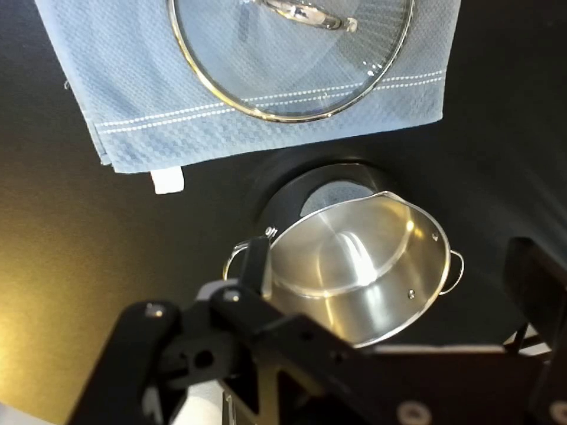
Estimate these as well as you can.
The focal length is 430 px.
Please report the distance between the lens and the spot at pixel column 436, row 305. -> 752 mm
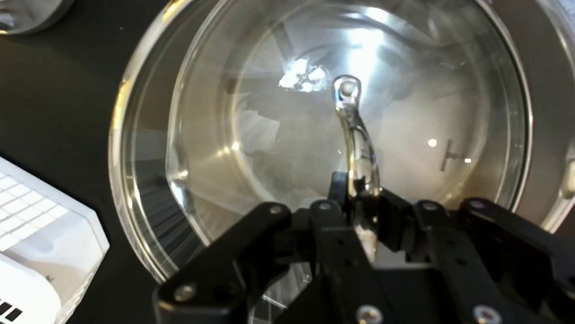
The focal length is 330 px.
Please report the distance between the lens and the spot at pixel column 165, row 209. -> 213 mm
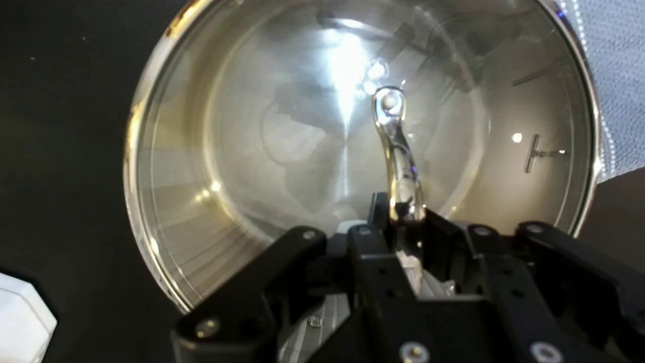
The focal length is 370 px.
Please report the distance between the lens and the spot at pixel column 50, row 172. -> 304 mm
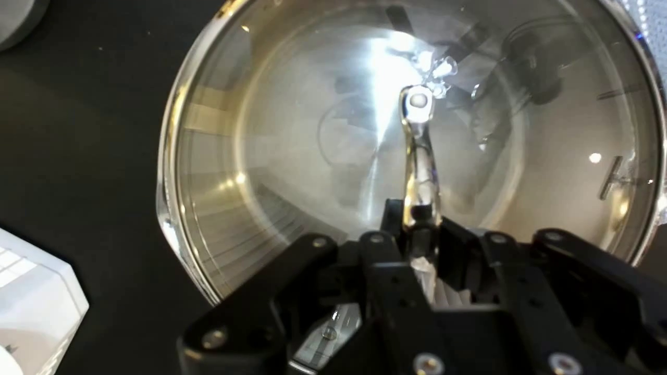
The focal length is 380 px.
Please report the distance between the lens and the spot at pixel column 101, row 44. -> 298 mm
